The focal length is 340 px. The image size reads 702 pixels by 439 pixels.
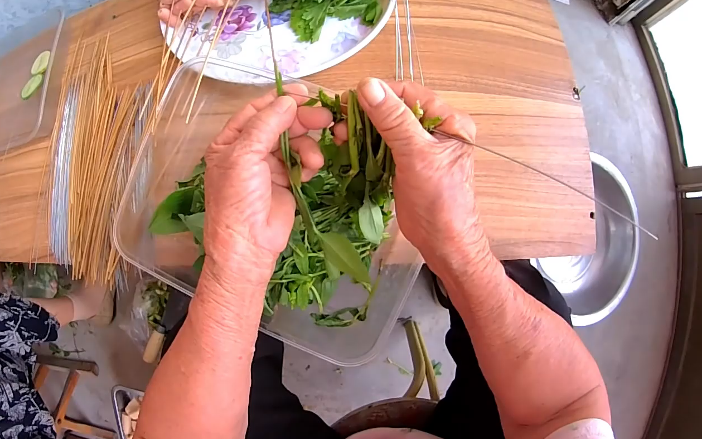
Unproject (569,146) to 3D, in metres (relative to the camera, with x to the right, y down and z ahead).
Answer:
(0.335, -0.112, 0.433)

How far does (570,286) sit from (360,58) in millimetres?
702

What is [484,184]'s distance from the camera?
429 millimetres

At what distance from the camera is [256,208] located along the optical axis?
215mm

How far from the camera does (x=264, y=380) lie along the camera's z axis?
0.346 m

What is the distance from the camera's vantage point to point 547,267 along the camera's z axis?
28.81 inches

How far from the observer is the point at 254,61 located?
42.3cm

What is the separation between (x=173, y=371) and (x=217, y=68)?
35.4 centimetres

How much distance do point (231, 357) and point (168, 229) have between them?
0.704ft

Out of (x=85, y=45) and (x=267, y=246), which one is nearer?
(x=267, y=246)

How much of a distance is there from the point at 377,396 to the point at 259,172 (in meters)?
0.697

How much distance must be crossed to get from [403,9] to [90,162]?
50.9cm

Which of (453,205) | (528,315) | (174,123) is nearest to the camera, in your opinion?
(453,205)

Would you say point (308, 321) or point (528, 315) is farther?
point (308, 321)

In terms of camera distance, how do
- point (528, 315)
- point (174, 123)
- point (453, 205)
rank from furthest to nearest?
point (174, 123), point (528, 315), point (453, 205)

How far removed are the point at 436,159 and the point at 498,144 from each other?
11.76 inches

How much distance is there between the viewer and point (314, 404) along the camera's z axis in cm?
72.1

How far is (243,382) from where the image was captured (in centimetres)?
23.5

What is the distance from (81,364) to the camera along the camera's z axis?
704 mm

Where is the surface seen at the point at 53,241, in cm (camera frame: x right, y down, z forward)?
(-49.4, 3.1, 41.4)

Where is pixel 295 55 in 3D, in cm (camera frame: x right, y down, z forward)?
(-6.7, -22.3, 42.5)

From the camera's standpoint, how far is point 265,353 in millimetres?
365
